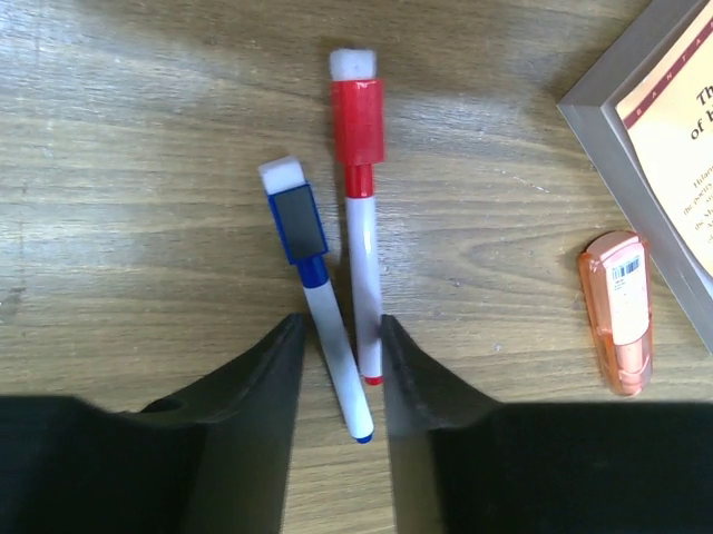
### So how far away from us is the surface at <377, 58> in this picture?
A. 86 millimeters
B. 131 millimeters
B. 131 millimeters

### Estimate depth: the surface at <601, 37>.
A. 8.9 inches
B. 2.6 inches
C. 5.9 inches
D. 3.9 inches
C. 5.9 inches

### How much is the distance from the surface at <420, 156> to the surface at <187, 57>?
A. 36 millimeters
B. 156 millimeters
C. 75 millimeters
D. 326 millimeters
C. 75 millimeters

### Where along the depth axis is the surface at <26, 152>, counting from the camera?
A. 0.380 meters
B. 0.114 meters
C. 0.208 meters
B. 0.114 meters

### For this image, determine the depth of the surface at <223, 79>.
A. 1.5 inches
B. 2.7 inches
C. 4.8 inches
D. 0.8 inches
C. 4.8 inches

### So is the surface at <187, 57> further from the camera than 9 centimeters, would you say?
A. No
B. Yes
B. Yes

